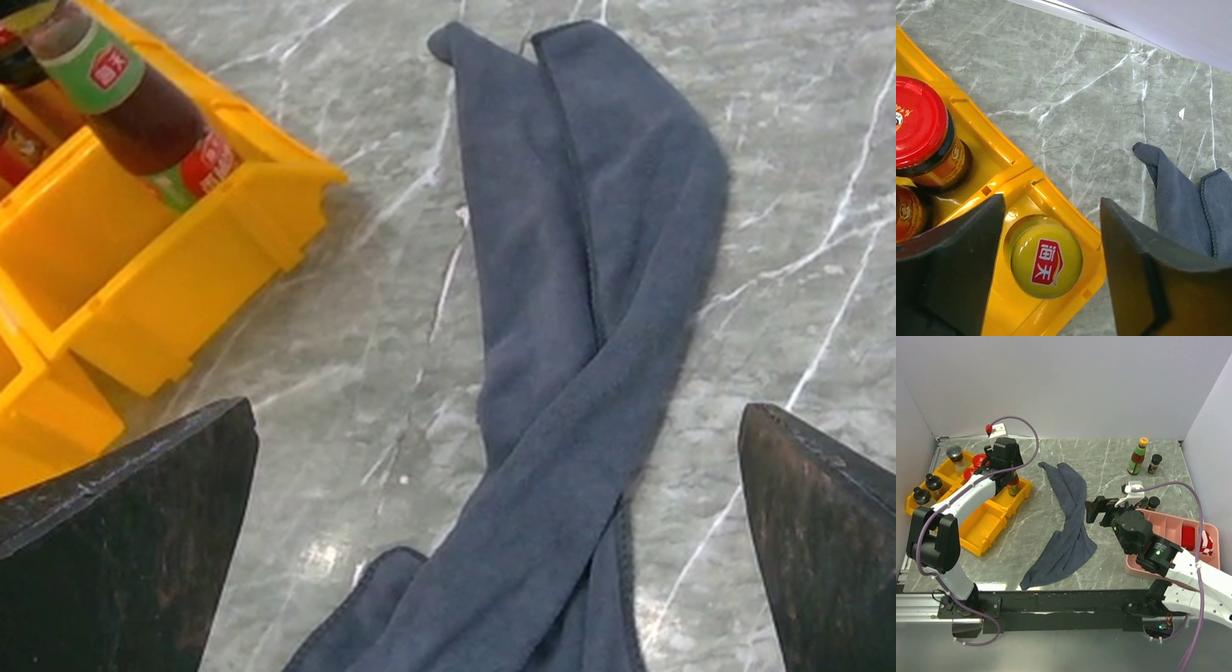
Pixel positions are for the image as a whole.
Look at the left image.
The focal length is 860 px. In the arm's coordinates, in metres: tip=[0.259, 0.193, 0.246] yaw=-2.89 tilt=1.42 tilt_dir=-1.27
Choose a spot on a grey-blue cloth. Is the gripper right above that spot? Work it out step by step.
Grey-blue cloth: pixel (571, 343)
Going straight down, the gripper lands at: (696, 651)
Error right in the picture ~ -0.041 m
Error up in the picture ~ 0.137 m
Picture right, in the arm's axes = (cos(yaw), sin(yaw)) = (cos(-2.89), sin(-2.89)) = (-0.969, -0.249)
Picture up, in the arm's axes = (-sin(yaw), cos(yaw)) = (0.249, -0.969)
Move = error right * picture right + error up * picture up = -0.041 * (-0.969, -0.249) + 0.137 * (0.249, -0.969) = (0.074, -0.123) m
Target = tip + move = (0.259, 0.193) + (0.074, -0.123) = (0.333, 0.070) m
Length of the move = sqrt(0.074**2 + (-0.123)**2) = 0.144 m
Lined up (within 0.02 m)? 0.144 >= 0.02, so no
